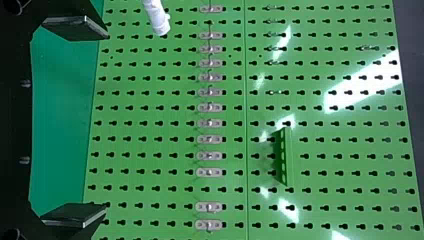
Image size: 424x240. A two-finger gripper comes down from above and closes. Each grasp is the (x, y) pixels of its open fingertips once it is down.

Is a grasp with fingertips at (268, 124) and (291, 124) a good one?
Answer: No

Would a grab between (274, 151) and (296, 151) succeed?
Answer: Yes

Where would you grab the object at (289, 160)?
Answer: [[274, 162], [296, 149]]

